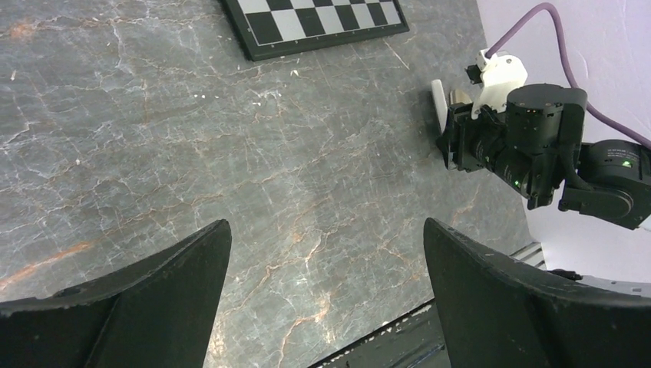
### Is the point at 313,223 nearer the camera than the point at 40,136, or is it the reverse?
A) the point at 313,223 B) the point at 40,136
B)

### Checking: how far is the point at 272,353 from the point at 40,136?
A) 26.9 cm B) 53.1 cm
A)

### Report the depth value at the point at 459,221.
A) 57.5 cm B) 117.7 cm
A)

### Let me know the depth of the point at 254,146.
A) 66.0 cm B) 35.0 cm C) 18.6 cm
B)

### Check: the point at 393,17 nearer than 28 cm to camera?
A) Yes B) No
B)

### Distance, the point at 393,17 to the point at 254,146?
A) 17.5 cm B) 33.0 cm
B)

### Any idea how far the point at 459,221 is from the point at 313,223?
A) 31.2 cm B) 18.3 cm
A)

